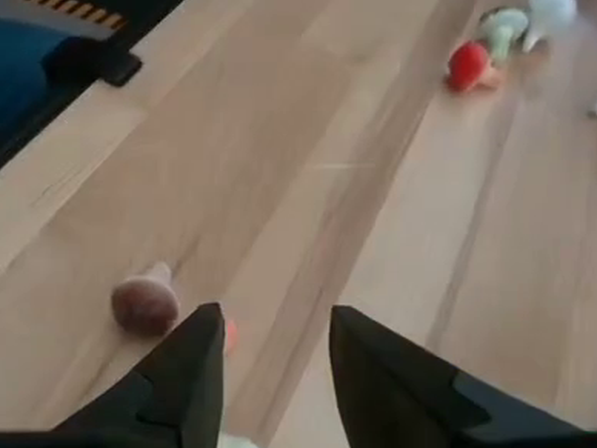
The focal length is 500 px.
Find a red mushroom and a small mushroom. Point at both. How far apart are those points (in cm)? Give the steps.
Red mushroom: pixel (471, 71), depth ≈ 28.9 cm
Small mushroom: pixel (143, 296), depth ≈ 19.4 cm
Offset across the image ≈ 21.0 cm
Depth offset = 28.9 - 19.4 = 9.5 cm
Total distance = sqrt(offset across the image^2 + depth offset^2) = sqrt(21.0^2 + 9.5^2) = 23.0 cm
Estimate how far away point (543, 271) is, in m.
0.232
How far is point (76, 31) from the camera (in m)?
0.327
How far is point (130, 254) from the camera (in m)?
0.231
